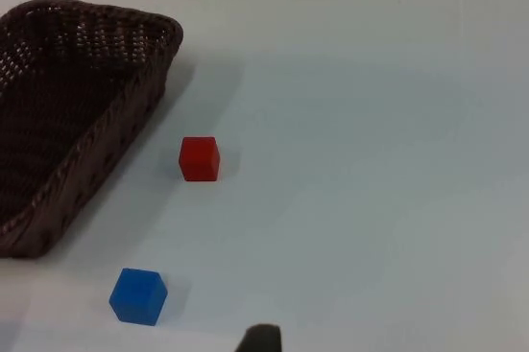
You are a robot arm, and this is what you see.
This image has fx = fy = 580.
Query: Tell me the width of the small blue block in the real world. (in mm) Leave out the unit.
Result: 38
Query: Planning a pinch grasp on the small red cube: how wide is it, in mm? Leave out the unit.
Result: 35
Query: The basket or the small red cube: which one is farther away from the camera?
Result: basket
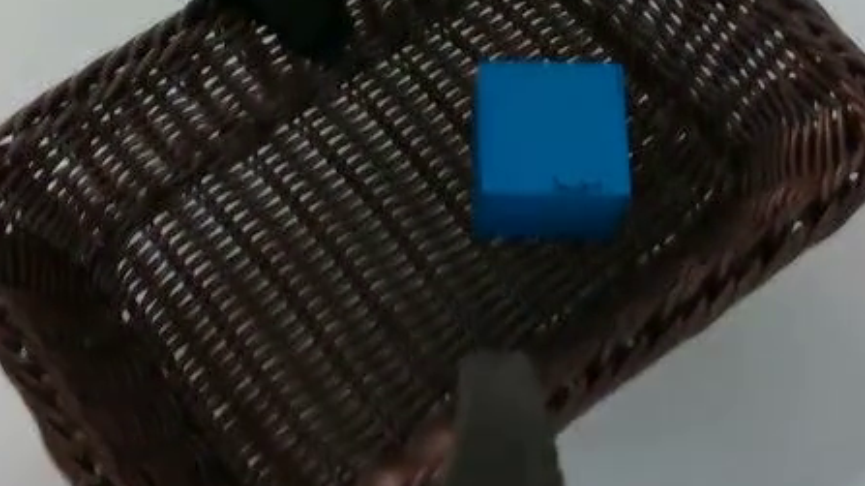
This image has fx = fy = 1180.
Query: Tell me the width of the blue cube in the real world. (in mm) Leave out the unit.
Result: 58
